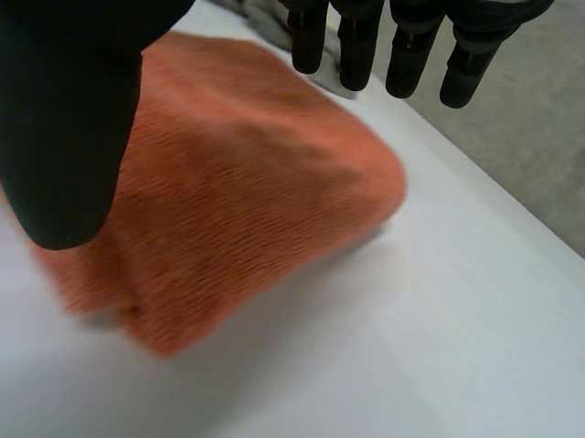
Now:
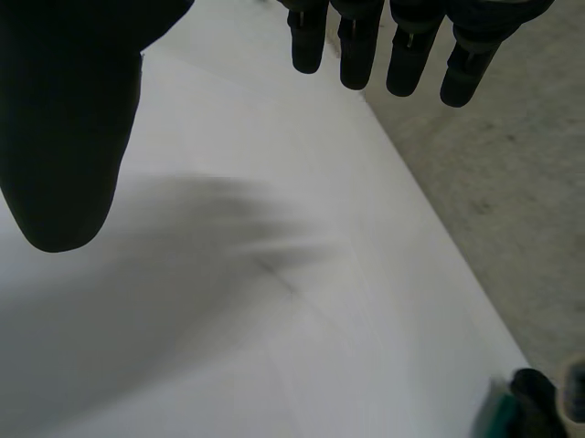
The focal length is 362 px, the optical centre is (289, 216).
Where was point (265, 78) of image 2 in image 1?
[410, 204]
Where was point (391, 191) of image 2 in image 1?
[567, 282]
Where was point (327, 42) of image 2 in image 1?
[416, 112]
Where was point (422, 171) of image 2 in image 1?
[574, 233]
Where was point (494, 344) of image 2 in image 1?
out of view
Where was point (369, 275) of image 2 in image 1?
out of view
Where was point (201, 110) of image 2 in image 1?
[395, 299]
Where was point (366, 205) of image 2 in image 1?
[569, 329]
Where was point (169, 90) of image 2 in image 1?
[361, 291]
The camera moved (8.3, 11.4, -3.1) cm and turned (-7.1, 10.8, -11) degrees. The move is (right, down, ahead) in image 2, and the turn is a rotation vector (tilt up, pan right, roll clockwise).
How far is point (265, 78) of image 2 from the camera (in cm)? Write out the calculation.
In image 1: (410, 204)
Lens distortion: small
Corrected for the turn = (410, 204) rotated by (7.1, -10.8, 11) degrees = (343, 177)
Disparity in y = 177 − 78 = 99 px
Pixels from centre = 177 − 216 = -39 px
Depth = (focal length × move down − pixels from centre × move ahead) / disparity = (362 × 11.4 − (-39) × (-3.1)) / 99 = (4126.8 − 120.9) / 99 = 4005.9 / 99 = 40.5 cm
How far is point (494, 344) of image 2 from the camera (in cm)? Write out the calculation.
In image 1: out of view, so can't triangulate
Estimated depth ≈ 49.5 cm
